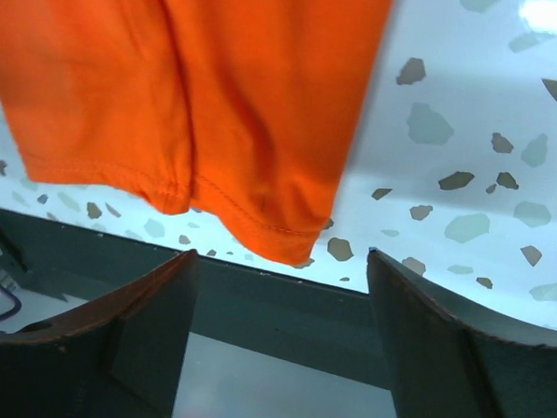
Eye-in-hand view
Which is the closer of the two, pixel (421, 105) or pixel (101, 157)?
pixel (421, 105)

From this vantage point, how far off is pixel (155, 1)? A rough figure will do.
roughly 13cm

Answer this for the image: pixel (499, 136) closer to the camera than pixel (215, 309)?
yes

